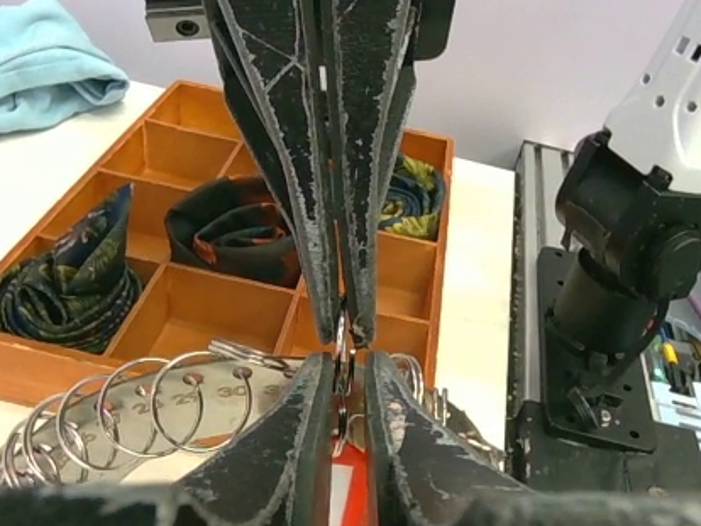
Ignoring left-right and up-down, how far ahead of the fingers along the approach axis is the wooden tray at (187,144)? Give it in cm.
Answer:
34.7 centimeters
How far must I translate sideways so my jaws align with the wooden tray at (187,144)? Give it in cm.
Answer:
13.3 centimeters to the left
